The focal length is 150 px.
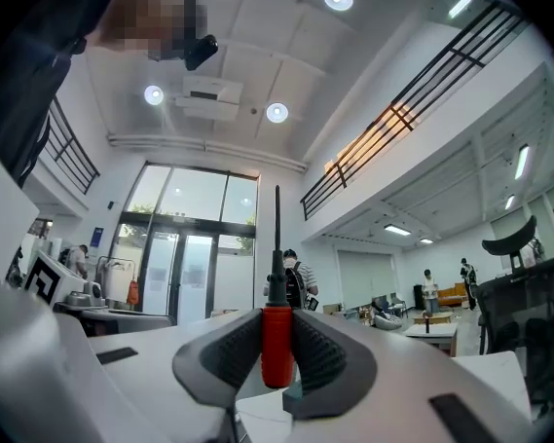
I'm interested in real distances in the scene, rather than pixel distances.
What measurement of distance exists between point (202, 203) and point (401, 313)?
26.120 feet

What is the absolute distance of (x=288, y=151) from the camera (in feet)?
16.801

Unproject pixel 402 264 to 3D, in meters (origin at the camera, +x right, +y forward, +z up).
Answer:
(5.659, 5.178, -1.817)

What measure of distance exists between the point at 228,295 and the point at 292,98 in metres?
5.572

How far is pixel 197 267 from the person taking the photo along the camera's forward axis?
2994 mm

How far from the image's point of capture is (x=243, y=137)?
15.317ft

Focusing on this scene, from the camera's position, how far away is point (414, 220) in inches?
116.74

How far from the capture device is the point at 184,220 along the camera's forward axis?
325.9 centimetres

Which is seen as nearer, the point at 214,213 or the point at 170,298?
the point at 170,298

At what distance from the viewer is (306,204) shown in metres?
4.217

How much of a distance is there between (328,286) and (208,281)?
10.019 feet

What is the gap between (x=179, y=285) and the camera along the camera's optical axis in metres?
2.678

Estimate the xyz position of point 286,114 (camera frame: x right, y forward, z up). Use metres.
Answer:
(0.236, 3.318, 2.730)

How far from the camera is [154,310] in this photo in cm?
224.0

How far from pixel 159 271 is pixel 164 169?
9.500ft

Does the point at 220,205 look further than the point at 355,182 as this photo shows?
Yes

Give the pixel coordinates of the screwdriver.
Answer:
(277,344)

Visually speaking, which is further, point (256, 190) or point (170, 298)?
point (256, 190)
